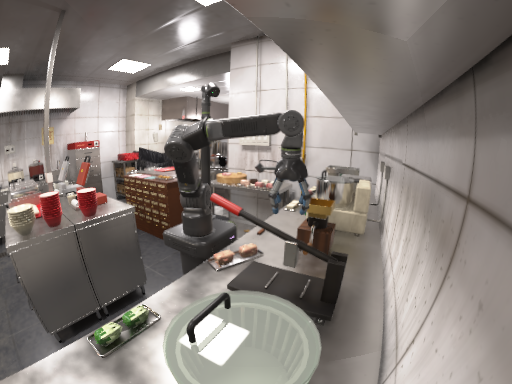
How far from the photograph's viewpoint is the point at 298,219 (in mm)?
1331

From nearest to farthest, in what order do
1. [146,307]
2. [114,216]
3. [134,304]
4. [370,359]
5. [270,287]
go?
[370,359], [146,307], [270,287], [114,216], [134,304]

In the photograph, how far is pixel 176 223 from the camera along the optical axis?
104.54 inches

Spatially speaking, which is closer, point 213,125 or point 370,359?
point 370,359

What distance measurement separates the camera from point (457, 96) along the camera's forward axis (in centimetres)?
21.6

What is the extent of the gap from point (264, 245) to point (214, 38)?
2609 mm

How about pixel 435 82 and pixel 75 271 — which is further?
pixel 75 271

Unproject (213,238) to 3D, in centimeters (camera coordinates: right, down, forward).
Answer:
(-18.6, 20.4, 95.0)

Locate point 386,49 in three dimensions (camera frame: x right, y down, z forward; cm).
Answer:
(15.2, -16.6, 19.1)

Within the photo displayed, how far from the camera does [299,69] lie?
7.137 ft

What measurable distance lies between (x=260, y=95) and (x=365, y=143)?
51.42 inches

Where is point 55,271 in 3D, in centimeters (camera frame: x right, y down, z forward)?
(-123.9, 49.1, 91.8)

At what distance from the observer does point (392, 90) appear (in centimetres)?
35.4

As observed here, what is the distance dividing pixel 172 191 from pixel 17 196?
176.5cm

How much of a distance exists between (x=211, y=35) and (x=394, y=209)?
268.9 cm

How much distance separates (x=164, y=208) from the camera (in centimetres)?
252.9

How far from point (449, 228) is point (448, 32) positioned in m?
0.265

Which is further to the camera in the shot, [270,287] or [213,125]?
[270,287]

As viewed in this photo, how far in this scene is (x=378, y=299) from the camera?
0.586m

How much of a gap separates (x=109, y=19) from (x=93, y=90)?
105.76 inches

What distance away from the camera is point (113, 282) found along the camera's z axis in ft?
4.347

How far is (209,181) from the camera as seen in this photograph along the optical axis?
113.6 cm

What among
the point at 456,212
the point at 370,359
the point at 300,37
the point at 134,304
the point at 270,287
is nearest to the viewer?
the point at 300,37
